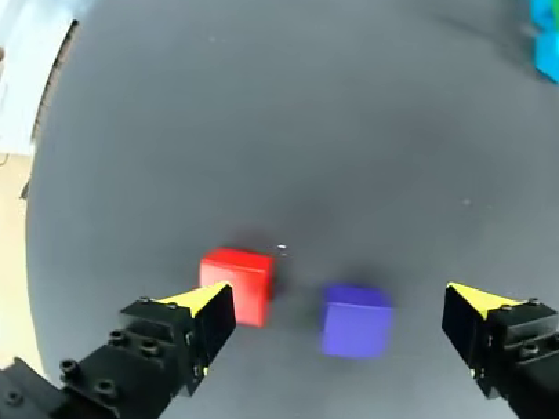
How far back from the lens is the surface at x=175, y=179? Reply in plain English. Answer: The estimated depth of the surface at x=175, y=179 from the camera is 16.5 centimetres.
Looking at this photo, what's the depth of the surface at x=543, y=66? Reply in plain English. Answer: The camera sees the surface at x=543, y=66 at a depth of 11.9 centimetres.
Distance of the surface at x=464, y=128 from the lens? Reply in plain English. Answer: In camera coordinates, the surface at x=464, y=128 has a depth of 14.0 centimetres.
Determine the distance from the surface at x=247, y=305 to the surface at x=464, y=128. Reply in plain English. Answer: Straight-line distance, the surface at x=247, y=305 to the surface at x=464, y=128: 15.4 centimetres.
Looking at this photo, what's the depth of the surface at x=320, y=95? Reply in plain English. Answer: Relative to the camera, the surface at x=320, y=95 sits at a depth of 15.1 centimetres.
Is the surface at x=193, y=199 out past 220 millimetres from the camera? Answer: No
